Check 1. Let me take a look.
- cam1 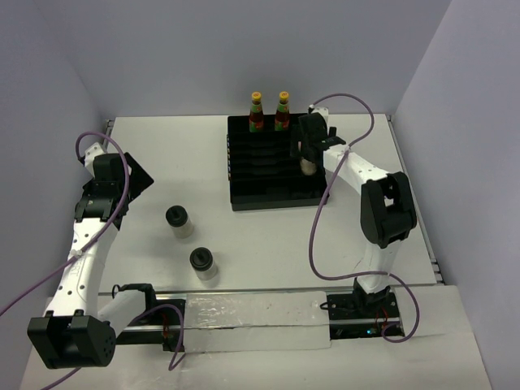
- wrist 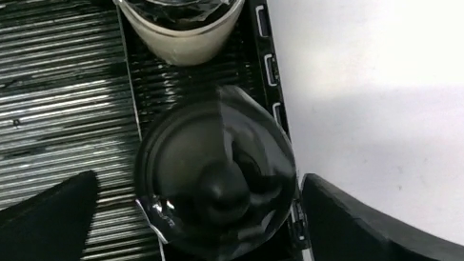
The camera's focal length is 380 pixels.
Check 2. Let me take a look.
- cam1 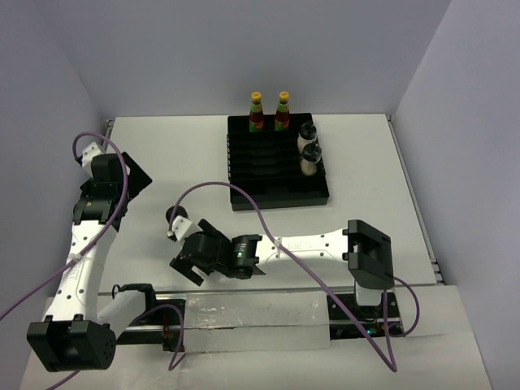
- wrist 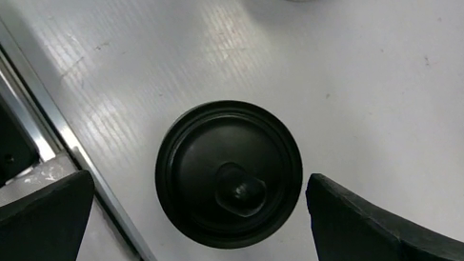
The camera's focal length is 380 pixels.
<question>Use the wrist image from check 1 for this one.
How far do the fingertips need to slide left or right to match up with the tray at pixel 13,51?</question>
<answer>12.2 cm left</answer>
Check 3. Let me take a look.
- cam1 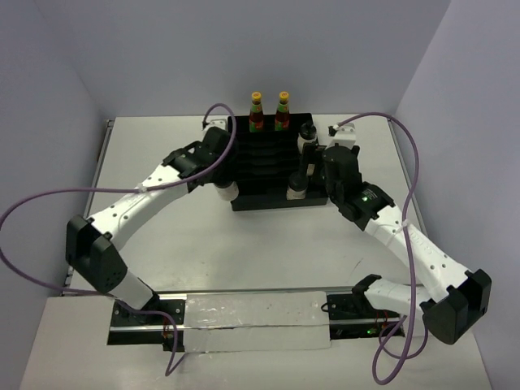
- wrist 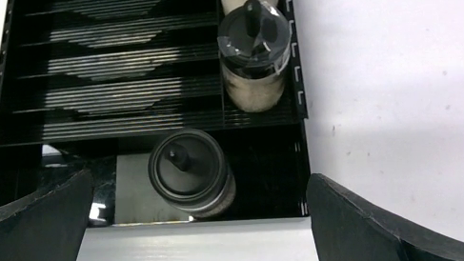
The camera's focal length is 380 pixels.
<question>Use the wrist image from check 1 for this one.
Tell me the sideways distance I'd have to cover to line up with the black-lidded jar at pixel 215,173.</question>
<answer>0.7 cm right</answer>
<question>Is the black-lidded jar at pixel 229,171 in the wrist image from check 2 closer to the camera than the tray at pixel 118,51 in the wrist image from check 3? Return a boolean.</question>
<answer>true</answer>
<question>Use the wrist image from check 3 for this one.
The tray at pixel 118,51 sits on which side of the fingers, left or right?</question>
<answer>left</answer>
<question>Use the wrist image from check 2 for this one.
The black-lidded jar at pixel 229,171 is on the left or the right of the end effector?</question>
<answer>right</answer>
